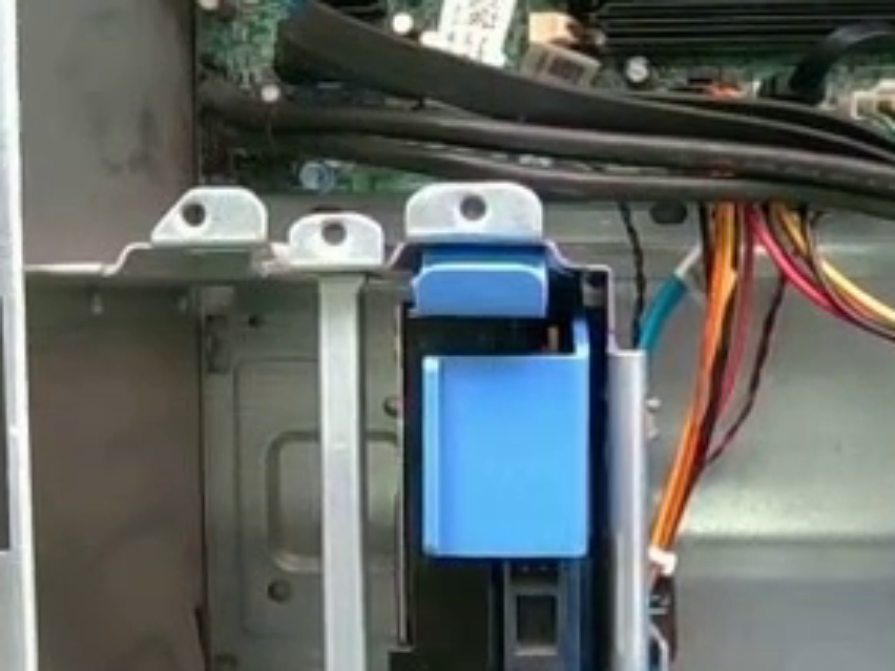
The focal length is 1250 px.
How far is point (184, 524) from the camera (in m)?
0.302
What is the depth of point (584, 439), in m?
0.162
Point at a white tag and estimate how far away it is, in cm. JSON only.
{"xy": [477, 7], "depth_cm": 29.1}
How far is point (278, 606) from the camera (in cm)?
32.1
